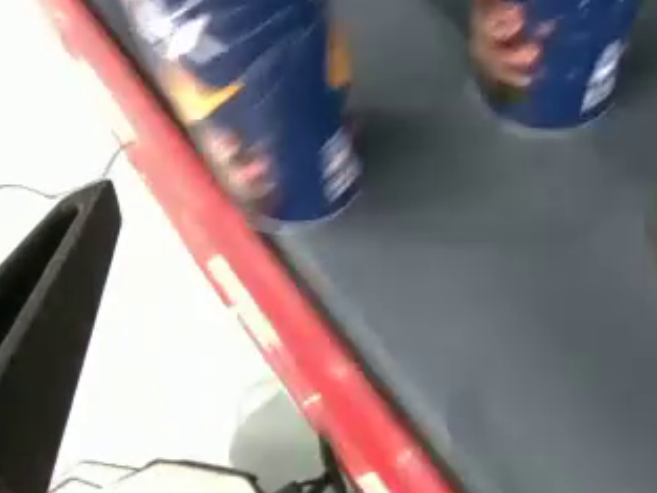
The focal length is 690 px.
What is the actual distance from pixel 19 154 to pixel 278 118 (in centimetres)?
155.1

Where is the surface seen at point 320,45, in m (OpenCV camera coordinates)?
(-0.003, -0.063, 0.213)

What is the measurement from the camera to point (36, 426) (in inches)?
3.57

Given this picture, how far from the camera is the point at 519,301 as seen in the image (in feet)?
0.897

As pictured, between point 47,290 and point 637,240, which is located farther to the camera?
point 637,240

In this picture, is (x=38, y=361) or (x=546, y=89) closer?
(x=38, y=361)

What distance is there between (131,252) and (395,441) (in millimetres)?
1243

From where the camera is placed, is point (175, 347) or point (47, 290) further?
point (175, 347)

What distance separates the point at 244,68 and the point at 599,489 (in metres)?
0.182

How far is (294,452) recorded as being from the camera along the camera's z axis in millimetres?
1173

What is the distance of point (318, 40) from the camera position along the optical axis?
0.210 metres

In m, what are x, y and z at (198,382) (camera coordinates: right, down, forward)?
(-0.242, 0.253, 1.283)

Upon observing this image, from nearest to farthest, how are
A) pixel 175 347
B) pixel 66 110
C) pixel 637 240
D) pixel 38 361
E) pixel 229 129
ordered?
pixel 38 361, pixel 229 129, pixel 637 240, pixel 175 347, pixel 66 110

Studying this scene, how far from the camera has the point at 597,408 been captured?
25.0cm

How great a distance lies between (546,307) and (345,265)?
83 millimetres

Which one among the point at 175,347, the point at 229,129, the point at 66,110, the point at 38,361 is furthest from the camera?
the point at 66,110

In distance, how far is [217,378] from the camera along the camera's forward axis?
4.178 feet

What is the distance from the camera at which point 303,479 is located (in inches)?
44.99

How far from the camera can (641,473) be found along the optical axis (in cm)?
23.8

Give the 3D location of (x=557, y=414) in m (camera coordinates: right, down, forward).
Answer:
(0.082, 0.061, 0.251)

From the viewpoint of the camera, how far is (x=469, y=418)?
255 millimetres

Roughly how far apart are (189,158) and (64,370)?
0.831ft
